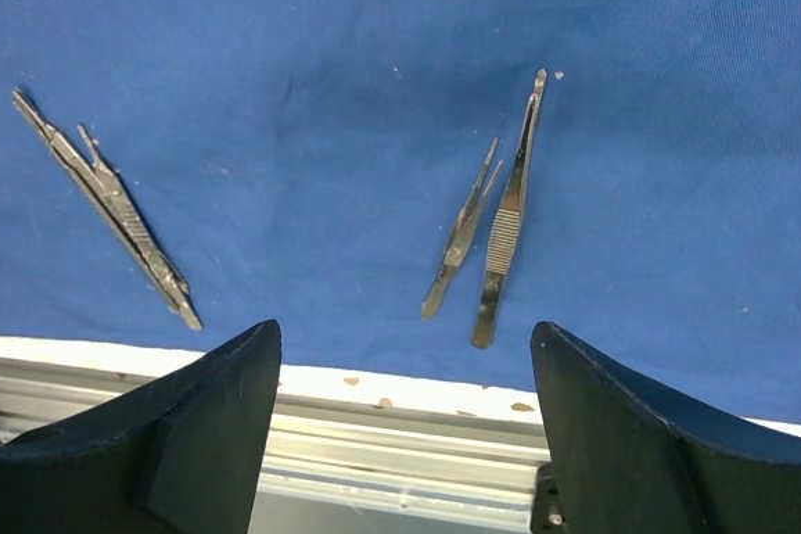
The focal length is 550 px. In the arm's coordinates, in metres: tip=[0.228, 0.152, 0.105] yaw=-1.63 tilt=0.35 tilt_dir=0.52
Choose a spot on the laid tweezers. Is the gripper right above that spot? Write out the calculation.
Laid tweezers: at (469, 218)
Where the gripper would land: (450, 192)
Gap right in the image ≈ 0.008 m
Gap up in the image ≈ -0.012 m
Image right, in the arm's axes = (cos(yaw), sin(yaw)) = (cos(-1.63), sin(-1.63)) = (-0.059, -0.998)
Image up, in the arm's axes = (-sin(yaw), cos(yaw)) = (0.998, -0.059)
Move = gap right · image right + gap up · image up = 0.008 · (-0.059, -0.998) + (-0.012) · (0.998, -0.059) = (-0.012, -0.007) m
Target = tip + move = (0.228, 0.152) + (-0.012, -0.007) = (0.216, 0.145) m
Distance to move = √((-0.012)² + (-0.007)²) = 0.014 m
Lined up (within 0.02 m)? 0.014 < 0.02, so yes
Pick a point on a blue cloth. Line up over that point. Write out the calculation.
Blue cloth: at (295, 92)
Where the gripper would land: (450, 192)
Gap right in the image ≈ -0.059 m
Gap up in the image ≈ 0.040 m
Image right, in the arm's axes = (cos(yaw), sin(yaw)) = (cos(-1.63), sin(-1.63)) = (-0.059, -0.998)
Image up, in the arm's axes = (-sin(yaw), cos(yaw)) = (0.998, -0.059)
Move = gap right · image right + gap up · image up = -0.059 · (-0.059, -0.998) + 0.040 · (0.998, -0.059) = (0.043, 0.057) m
Target = tip + move = (0.228, 0.152) + (0.043, 0.057) = (0.271, 0.209) m
Distance to move = √(0.043² + 0.057²) = 0.071 m
Lined up before moving (within 0.02 m)? 0.071 ≥ 0.02, so no
